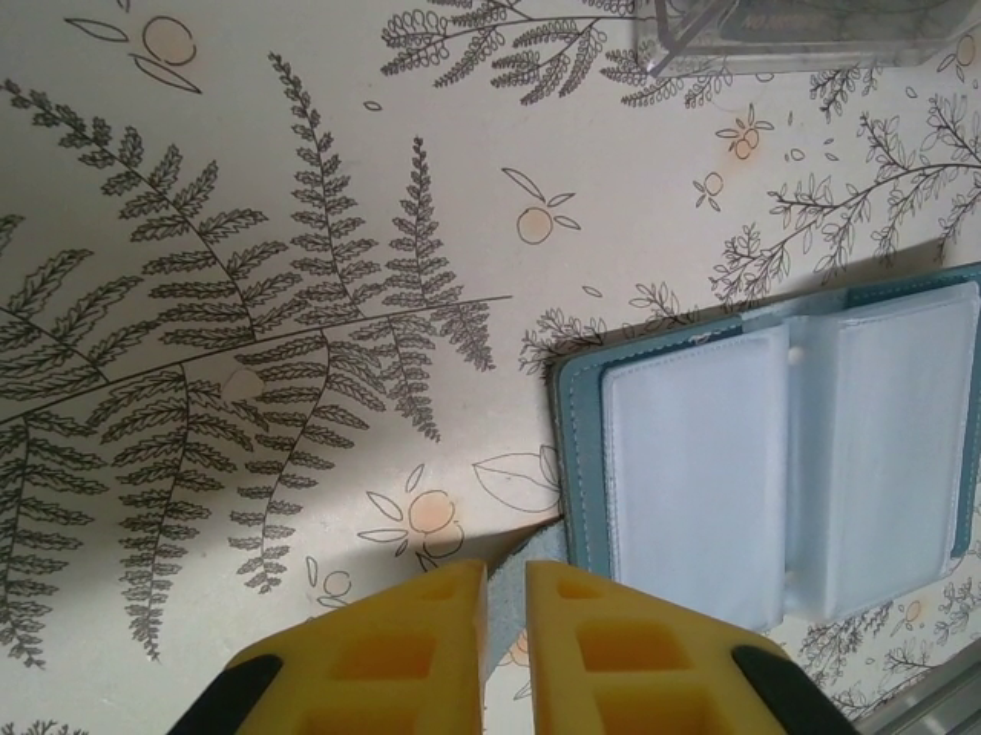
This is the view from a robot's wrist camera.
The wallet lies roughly 0.10 m from the fingertips.
